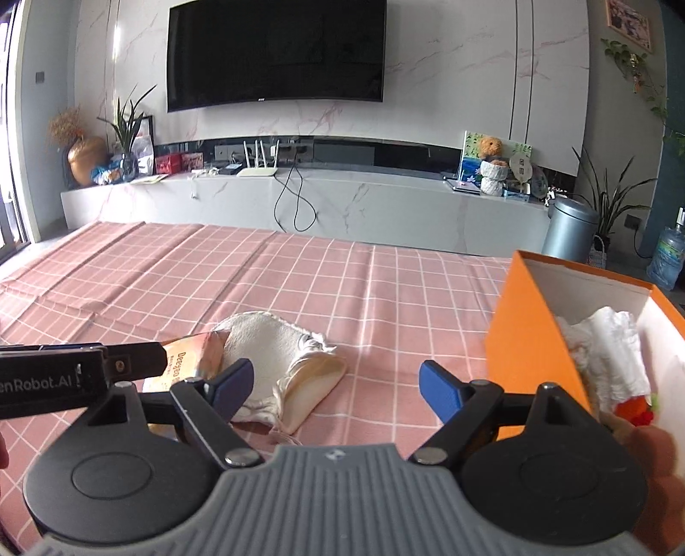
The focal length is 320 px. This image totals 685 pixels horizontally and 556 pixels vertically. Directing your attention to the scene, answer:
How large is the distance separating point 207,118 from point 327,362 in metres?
1.814

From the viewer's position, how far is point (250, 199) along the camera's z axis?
151.2cm

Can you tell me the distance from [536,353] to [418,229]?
1352 millimetres

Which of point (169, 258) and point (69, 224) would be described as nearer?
point (169, 258)

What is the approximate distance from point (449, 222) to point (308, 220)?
0.676m

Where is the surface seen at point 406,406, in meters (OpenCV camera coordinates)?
(0.061, 0.103, 0.265)

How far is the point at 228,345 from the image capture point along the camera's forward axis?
0.300m

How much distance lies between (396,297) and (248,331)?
0.195m

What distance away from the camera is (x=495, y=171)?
1.358 metres

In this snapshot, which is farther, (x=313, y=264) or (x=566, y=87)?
(x=566, y=87)

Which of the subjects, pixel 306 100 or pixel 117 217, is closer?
pixel 306 100

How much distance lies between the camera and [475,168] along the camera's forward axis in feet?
4.882

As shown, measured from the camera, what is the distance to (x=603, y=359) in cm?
23.0

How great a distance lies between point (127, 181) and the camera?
62.33 inches

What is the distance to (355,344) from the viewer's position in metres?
0.333

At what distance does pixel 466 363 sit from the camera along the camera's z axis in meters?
0.309

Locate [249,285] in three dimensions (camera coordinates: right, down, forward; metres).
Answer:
(-0.119, -0.004, 0.425)

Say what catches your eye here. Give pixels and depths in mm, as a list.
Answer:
- packet (188, 357): 246 mm
- marble TV bench (342, 200): 1465 mm
- pink checked cloth (299, 282): 440 mm
- orange box (531, 342): 205 mm
- slipper (274, 355): 307 mm
- grey bin (569, 231): 1149 mm
